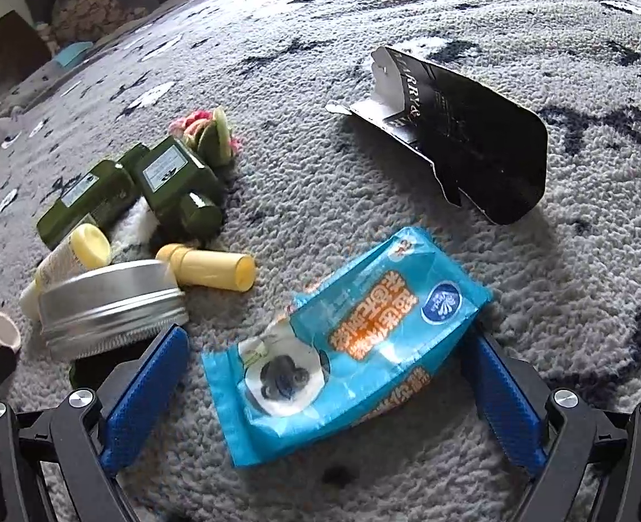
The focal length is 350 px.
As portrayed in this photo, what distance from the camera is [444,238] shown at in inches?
5.21

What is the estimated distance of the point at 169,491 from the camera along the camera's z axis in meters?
0.102

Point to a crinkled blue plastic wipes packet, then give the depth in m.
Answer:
(350, 345), 0.109 m

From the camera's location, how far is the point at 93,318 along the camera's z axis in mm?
99

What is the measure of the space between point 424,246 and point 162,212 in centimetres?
13.3

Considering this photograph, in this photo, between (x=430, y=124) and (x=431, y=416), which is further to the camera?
(x=430, y=124)

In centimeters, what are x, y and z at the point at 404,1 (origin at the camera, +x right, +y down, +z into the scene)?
(9.6, -29.0, 30.4)

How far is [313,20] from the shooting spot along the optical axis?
12.99 inches

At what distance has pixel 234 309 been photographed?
0.479 ft

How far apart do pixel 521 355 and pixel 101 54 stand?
1.186m

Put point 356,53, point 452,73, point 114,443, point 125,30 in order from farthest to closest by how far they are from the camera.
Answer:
point 125,30 > point 356,53 > point 452,73 > point 114,443

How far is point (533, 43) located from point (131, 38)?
1033mm

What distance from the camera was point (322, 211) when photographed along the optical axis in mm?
162

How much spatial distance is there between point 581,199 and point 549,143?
3.9 centimetres

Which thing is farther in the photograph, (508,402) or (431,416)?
(431,416)

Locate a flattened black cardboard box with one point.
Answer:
(474, 142)

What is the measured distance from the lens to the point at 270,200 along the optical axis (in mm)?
177

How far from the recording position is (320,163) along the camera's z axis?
18.2 centimetres

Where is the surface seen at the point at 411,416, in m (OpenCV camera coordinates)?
(0.028, 0.049, 0.099)
